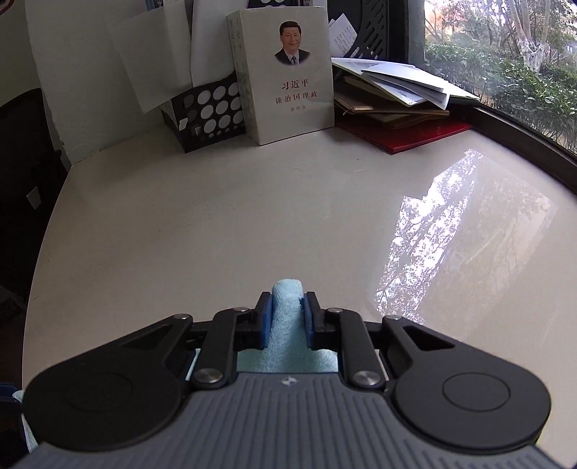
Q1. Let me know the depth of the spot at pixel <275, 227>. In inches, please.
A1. Close to 11.1 inches.

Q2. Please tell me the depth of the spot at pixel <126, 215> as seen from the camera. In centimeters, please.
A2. That's 32.6 centimeters.

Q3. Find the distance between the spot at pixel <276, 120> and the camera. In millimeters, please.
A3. That's 416 millimeters.

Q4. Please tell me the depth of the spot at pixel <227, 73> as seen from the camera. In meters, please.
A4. Looks like 0.395 meters.

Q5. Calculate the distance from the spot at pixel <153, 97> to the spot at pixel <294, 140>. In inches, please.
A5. It comes to 9.7 inches.

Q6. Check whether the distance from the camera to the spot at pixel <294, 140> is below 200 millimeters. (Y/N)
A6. N

